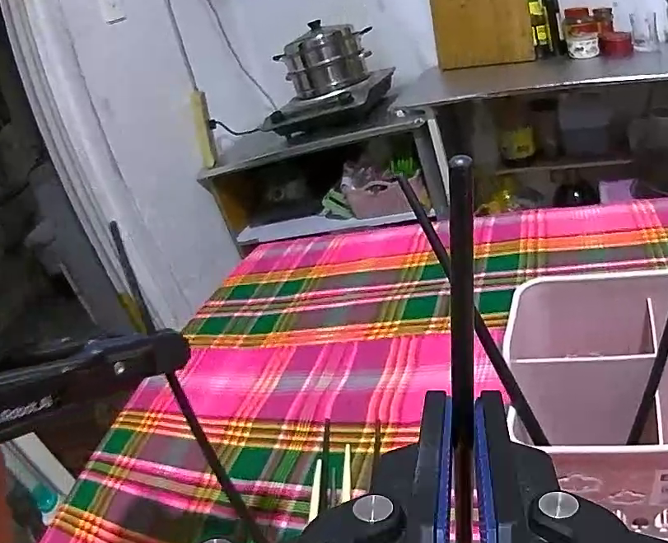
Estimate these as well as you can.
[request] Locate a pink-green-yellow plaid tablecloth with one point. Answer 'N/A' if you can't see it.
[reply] [312, 339]
